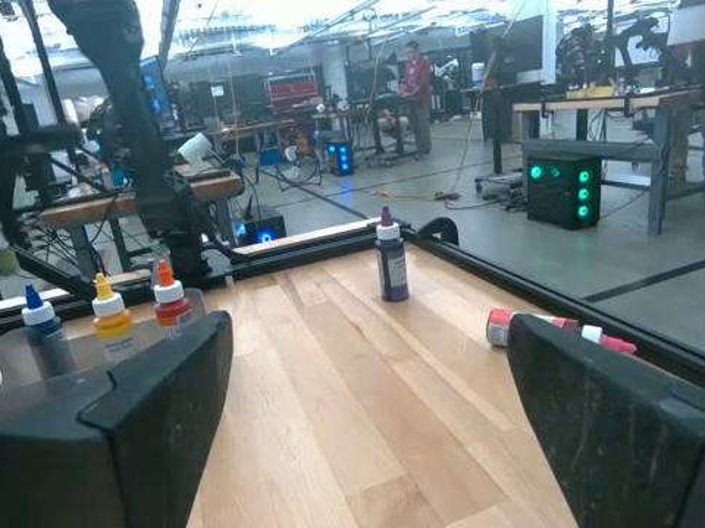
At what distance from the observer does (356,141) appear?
4.876 meters

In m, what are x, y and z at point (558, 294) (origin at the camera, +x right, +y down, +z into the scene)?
(0.228, 0.033, 0.538)

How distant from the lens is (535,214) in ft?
11.240

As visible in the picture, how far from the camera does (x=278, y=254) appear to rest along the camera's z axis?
81.7 cm

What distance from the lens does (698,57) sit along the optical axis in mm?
2591

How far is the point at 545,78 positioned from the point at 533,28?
1.089 feet

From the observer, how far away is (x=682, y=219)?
312.2 centimetres

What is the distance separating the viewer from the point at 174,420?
75 millimetres

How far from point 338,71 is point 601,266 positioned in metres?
3.068

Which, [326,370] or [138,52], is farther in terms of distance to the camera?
[138,52]

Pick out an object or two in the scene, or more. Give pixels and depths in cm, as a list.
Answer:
- dark bottle (392, 264): 58.7 cm

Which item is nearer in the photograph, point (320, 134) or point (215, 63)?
point (215, 63)

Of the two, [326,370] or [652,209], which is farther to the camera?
[652,209]

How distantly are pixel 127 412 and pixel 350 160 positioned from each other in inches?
187.87

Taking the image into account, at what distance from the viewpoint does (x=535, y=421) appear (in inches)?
3.85

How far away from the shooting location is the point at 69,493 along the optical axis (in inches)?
1.95

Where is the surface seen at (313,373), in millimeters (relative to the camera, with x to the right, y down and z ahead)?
(-39, 108, 468)

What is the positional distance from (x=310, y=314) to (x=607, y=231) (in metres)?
3.019
